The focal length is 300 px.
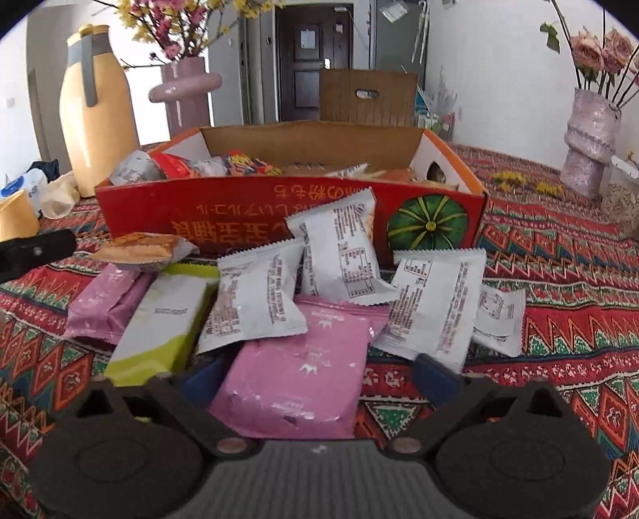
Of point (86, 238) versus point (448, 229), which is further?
point (86, 238)

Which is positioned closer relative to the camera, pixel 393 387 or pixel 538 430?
pixel 538 430

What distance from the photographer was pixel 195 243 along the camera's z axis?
224 mm

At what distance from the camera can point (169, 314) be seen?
156mm

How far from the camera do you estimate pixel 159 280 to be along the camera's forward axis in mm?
178

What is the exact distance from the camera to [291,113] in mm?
4092

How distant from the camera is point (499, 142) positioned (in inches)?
41.60

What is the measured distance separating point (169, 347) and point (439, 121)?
2.086m

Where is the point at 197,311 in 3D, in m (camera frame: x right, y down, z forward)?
(-0.070, 0.013, 0.158)

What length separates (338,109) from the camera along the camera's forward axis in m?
1.018

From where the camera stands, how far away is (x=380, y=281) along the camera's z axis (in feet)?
0.530

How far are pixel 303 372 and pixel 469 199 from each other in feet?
0.492

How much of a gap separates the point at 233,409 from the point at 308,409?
3.0 cm

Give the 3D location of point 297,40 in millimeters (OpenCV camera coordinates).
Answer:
(-347, -3735, 3309)

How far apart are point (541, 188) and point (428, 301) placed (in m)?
0.426

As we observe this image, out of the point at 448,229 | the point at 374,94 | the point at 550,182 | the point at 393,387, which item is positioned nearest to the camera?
the point at 393,387

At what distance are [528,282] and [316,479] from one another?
244mm

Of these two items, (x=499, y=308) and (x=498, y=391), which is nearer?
(x=498, y=391)

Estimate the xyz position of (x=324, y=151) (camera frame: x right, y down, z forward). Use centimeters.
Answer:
(0.6, -18.5, 37.2)

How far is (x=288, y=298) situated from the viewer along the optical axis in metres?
0.143

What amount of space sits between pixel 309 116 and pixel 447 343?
4.792 meters

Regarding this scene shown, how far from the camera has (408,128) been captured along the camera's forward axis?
334 mm

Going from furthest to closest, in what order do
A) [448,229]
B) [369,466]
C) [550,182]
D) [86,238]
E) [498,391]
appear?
[550,182] → [86,238] → [448,229] → [498,391] → [369,466]
